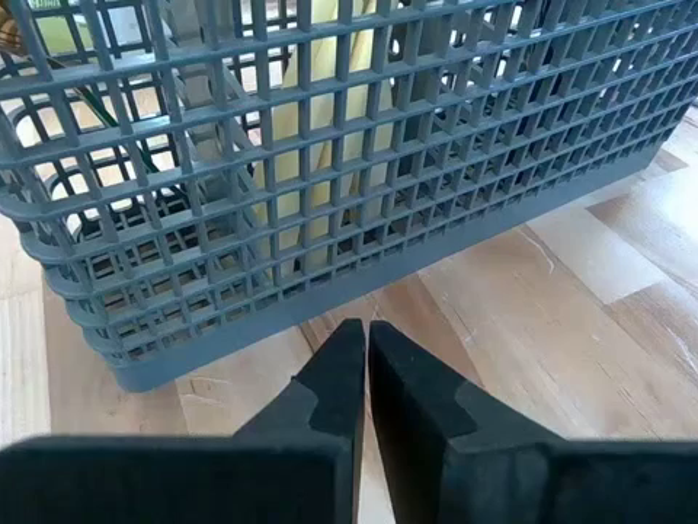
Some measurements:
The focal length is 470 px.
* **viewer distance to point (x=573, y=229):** 0.244 m
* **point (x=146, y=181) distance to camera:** 0.113 m
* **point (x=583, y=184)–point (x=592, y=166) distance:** 0.011 m
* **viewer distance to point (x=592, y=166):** 0.244 m
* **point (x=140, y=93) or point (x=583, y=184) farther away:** point (x=140, y=93)
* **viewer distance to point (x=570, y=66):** 0.167 m
